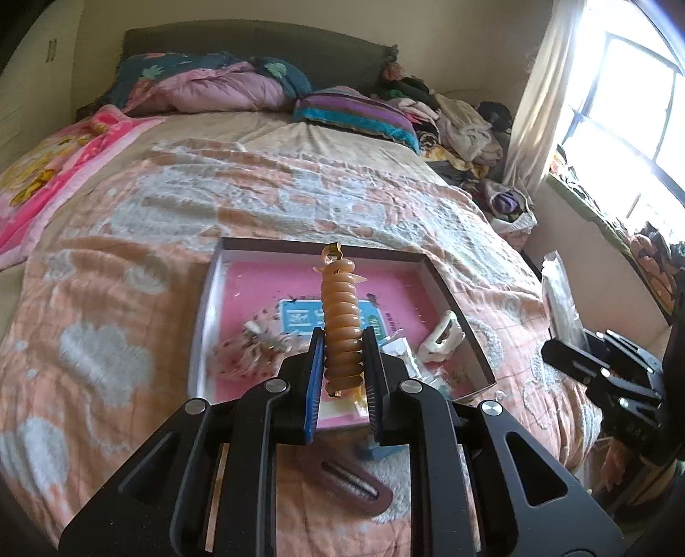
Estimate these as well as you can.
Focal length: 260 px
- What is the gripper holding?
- It is holding a tan, ridged, spiral-like object with a gold-coloured top.
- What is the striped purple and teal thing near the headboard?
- It looks like a striped pillow.
- I want to know how far the spot at (x=173, y=330) is from the camera. Reply in plain English.
- Estimated at 23.2 cm.
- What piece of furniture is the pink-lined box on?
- Bed
